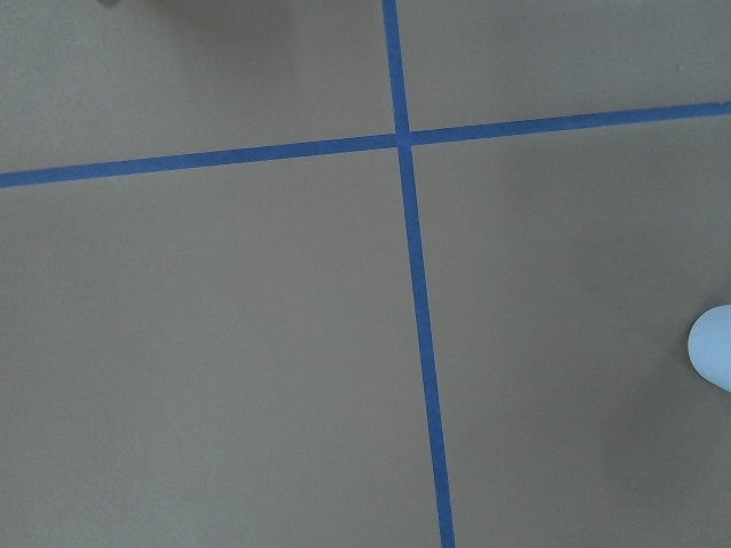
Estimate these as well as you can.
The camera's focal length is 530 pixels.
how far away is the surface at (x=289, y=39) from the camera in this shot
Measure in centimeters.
around 37.4 cm
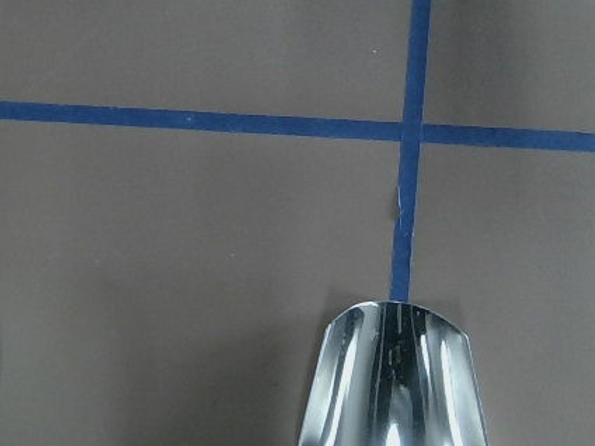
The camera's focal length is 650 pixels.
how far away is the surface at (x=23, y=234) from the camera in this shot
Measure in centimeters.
around 35.4 cm
